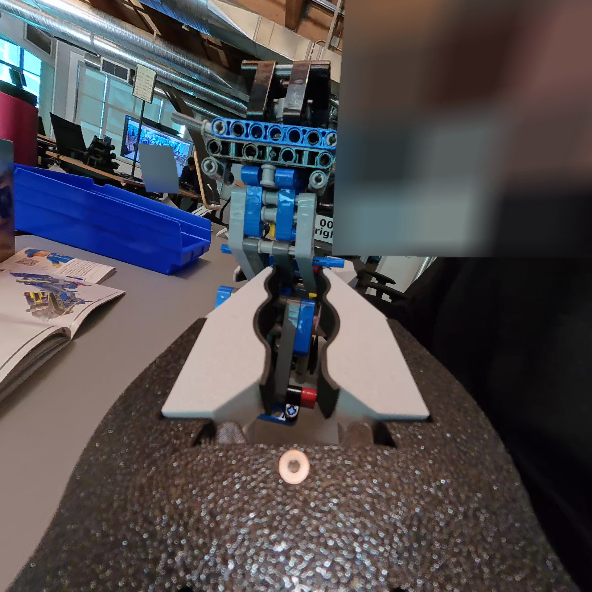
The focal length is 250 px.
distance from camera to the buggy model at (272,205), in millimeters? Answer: Roughly 127 mm from the viewpoint.
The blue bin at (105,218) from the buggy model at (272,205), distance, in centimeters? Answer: Looks like 42.8 cm.
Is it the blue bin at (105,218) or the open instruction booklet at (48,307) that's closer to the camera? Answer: The open instruction booklet is nearer the lens.
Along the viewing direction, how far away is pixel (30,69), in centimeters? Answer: About 489.1 cm.
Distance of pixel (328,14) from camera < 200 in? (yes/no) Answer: yes
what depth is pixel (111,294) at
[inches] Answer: Estimated at 12.4 in.
